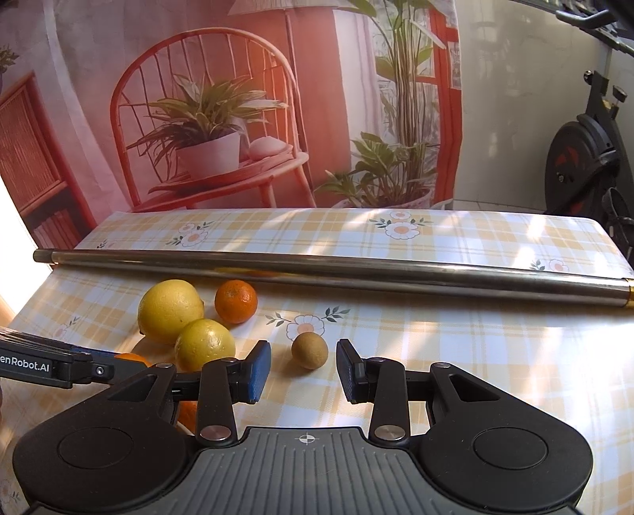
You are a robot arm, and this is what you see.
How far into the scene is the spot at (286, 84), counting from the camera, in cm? About 52.9 centimetres.
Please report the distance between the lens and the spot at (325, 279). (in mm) It's roughly 252 millimetres from the lens.
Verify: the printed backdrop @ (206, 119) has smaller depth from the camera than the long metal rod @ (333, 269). nope
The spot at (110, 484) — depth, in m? Its depth is about 0.034 metres.
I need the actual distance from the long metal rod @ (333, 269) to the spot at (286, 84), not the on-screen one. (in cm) Looks like 49.2 centimetres.
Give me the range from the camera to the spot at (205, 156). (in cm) 57.0 centimetres, roughly.
